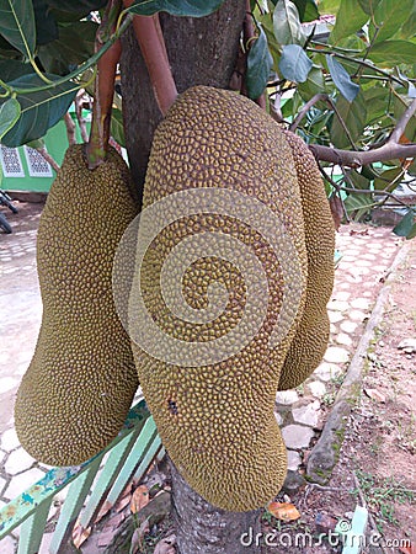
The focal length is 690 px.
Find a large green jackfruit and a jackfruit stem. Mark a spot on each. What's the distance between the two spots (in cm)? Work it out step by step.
Large green jackfruit: at (246, 378), depth ≈ 83.4 cm
Jackfruit stem: at (155, 58), depth ≈ 82.6 cm
Gap in the image plane ≈ 39.7 cm
Depth gap = 83.4 - 82.6 = 0.8 cm
Total distance = sqrt(gap in the image plane^2 + depth gap^2) = sqrt(39.7^2 + 0.8^2) = 39.7 cm
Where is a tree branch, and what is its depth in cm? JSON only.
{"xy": [331, 106], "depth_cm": 120.9}
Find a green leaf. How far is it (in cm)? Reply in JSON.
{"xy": [259, 67], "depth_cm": 91.4}
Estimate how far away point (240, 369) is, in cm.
82.6
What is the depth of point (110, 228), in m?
0.904
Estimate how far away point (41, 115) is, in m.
0.751
